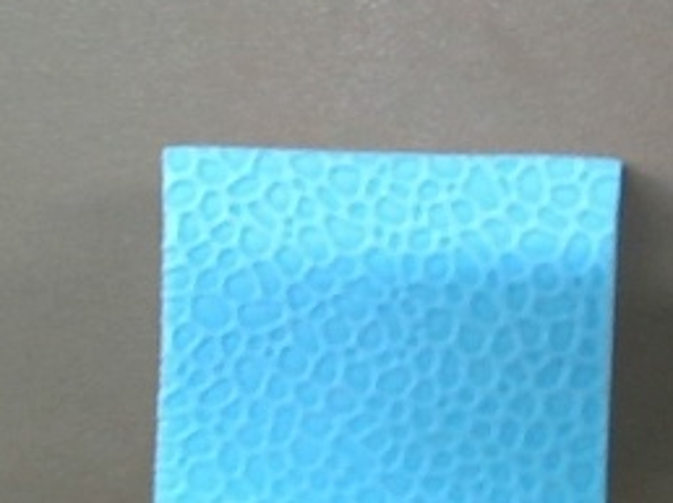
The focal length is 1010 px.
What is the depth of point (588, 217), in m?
0.122
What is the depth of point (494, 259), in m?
0.124
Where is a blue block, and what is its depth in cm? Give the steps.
Location: (389, 321)
Endpoints: (161, 386), (607, 398)
Size in pixels = √((607 − 161)² + (398 − 386)²) = 446 px
Real size ≈ 5.8 cm
Distance = focal length × real size / size in pixels = 1010 × 5.8 / 446 = 13.1 cm
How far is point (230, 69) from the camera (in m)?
0.194
